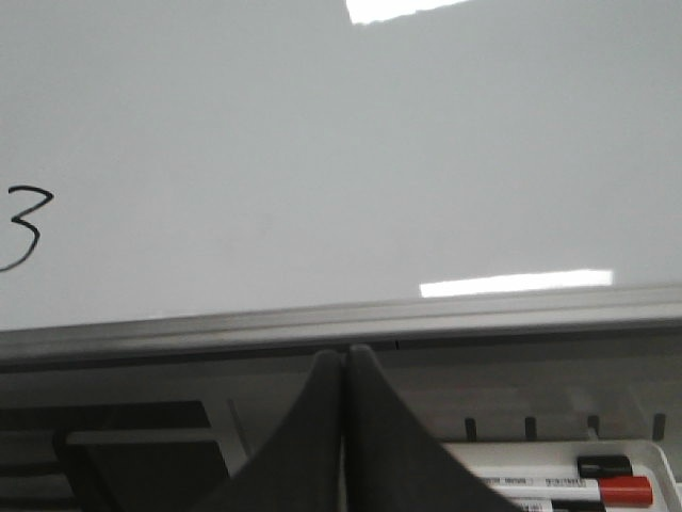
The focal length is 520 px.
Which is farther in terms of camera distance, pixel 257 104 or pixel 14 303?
pixel 14 303

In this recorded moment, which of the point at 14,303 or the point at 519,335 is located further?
the point at 14,303

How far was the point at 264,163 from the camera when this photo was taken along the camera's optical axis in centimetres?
31.5

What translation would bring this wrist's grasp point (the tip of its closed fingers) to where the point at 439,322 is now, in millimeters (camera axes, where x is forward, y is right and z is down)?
(160, 49, 10)

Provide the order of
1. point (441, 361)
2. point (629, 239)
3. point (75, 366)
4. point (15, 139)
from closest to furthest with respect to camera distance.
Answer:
point (629, 239) < point (441, 361) < point (75, 366) < point (15, 139)

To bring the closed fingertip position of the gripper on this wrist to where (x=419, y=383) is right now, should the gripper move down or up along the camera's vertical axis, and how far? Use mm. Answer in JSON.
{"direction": "down", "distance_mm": 59}

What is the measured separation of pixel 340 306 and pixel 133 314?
13.2 cm

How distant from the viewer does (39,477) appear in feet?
1.45

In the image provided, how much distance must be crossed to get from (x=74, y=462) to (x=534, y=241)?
404 millimetres

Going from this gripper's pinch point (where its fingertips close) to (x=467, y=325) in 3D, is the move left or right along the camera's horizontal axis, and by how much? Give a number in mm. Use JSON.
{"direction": "right", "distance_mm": 63}

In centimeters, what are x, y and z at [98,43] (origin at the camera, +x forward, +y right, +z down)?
(35.2, -16.5, -13.4)

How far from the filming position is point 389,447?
0.08 m

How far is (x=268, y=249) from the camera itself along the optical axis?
0.31 m

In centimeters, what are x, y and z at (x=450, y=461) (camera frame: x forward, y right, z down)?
(7.2, 1.4, 3.0)

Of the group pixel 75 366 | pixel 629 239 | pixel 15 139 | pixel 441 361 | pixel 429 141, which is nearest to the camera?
pixel 629 239

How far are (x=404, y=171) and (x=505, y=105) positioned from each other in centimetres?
6.5

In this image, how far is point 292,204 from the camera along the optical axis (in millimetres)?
308

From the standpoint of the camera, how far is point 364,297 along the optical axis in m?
0.29

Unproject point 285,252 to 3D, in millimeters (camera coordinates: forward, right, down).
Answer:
(306, -35, 4)

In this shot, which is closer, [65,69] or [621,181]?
[621,181]

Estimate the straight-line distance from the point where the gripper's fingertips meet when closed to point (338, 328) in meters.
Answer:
0.17

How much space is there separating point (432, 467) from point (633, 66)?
0.896ft

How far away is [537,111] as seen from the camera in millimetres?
281

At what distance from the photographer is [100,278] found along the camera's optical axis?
333mm

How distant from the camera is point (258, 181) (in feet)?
1.03

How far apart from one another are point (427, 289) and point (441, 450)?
211mm

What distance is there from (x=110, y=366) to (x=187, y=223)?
105 mm
